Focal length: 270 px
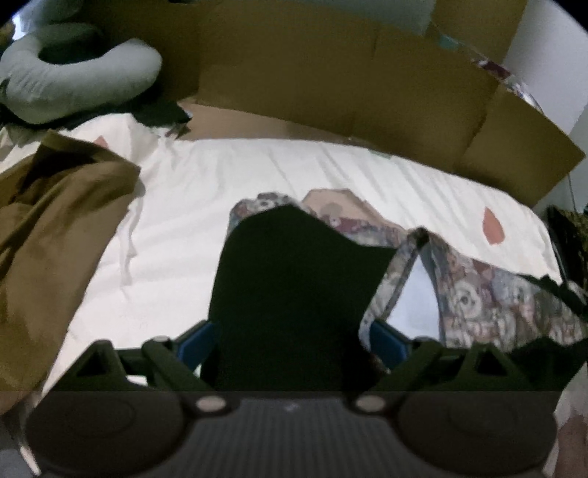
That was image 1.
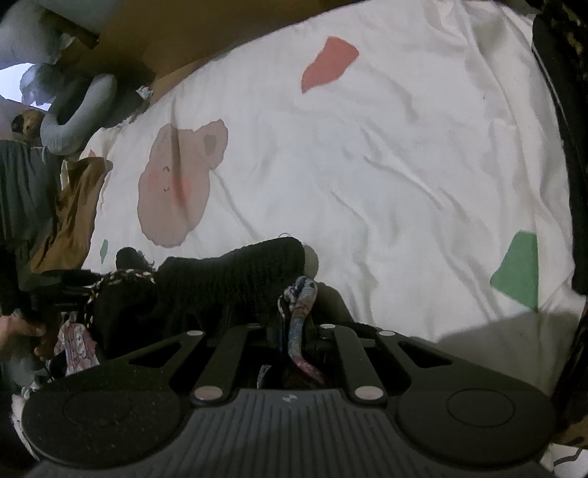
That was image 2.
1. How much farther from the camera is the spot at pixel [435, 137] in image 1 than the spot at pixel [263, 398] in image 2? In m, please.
0.324 meters.
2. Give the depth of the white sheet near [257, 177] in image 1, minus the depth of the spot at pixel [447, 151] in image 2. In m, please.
0.165 meters.
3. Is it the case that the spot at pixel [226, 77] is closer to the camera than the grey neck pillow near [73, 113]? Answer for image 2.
Yes.
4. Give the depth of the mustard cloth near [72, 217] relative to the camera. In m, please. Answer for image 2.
0.498 meters.
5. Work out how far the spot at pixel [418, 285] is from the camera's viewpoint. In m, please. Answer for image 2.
0.137 meters.
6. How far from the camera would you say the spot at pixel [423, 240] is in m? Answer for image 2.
0.143 meters.
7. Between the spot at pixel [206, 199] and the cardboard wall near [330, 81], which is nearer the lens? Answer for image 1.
The spot at pixel [206, 199].
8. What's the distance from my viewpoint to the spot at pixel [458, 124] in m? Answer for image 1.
0.344 meters.
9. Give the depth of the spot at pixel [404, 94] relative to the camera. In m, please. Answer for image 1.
0.340 meters.
